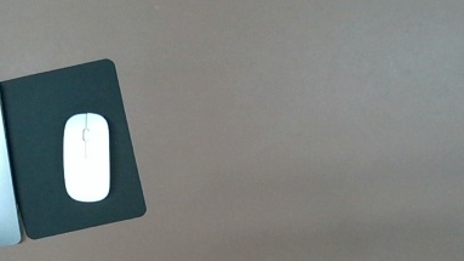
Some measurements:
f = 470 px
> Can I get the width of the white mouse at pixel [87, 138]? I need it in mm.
Approximately 58 mm.
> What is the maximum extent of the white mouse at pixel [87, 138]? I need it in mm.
My estimate is 113 mm.
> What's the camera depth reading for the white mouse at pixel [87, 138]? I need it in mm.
It's 592 mm away.
